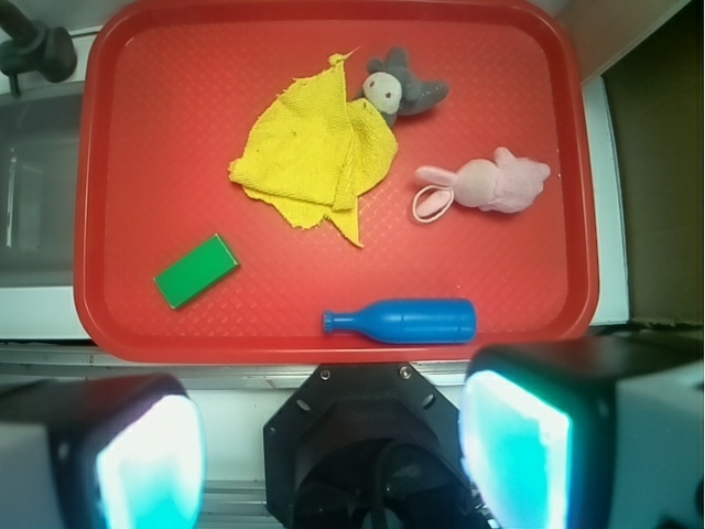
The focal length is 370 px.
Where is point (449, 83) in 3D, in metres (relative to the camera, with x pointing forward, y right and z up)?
(0.306, 0.099, 0.161)

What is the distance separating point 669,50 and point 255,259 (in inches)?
14.58

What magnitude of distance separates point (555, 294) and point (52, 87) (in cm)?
48.0

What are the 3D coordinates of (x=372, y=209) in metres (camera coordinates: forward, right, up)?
(0.299, 0.031, 0.049)

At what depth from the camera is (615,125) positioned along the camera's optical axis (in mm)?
312

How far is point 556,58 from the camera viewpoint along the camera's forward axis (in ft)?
0.990

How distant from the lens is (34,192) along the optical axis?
0.298 m

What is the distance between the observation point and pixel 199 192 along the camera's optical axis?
0.299 meters

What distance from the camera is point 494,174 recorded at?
0.268 m

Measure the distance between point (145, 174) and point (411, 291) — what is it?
0.792 ft

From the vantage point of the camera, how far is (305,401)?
0.271 m

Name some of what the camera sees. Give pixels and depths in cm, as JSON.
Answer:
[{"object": "blue bottle toy", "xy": [402, 320], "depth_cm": 26.6}]

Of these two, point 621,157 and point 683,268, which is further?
point 621,157

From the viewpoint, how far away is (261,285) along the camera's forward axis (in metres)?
0.294

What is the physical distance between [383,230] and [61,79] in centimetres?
32.0

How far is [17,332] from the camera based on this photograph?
0.955 ft
